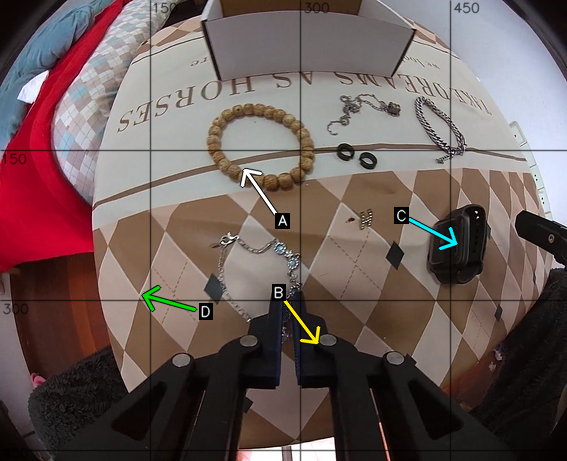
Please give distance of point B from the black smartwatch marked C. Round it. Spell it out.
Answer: Eleven centimetres
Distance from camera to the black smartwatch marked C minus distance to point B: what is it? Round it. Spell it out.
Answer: Four centimetres
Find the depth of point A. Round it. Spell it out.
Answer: Fourteen centimetres
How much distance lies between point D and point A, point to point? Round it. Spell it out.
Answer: Eleven centimetres
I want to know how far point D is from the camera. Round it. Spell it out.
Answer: Thirteen centimetres
